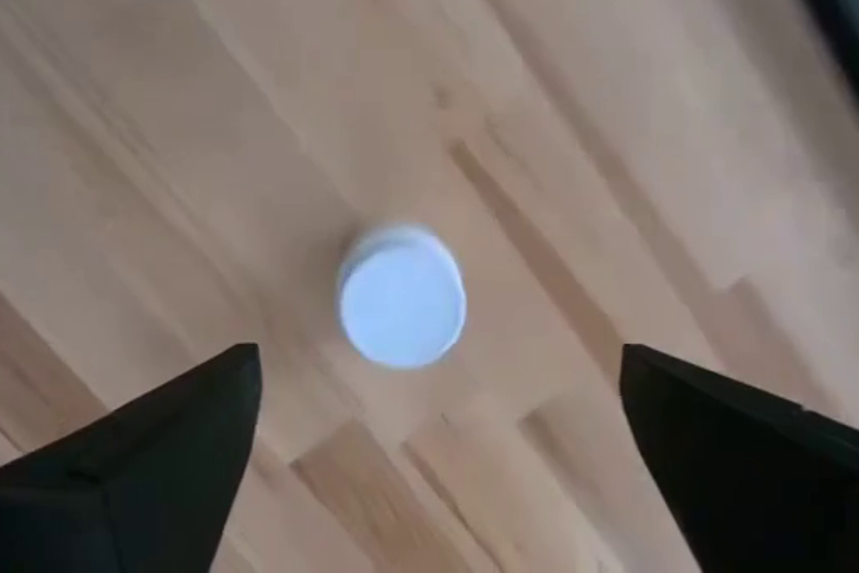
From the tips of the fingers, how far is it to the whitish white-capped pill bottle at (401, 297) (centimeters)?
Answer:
Looks like 4.7 centimeters.
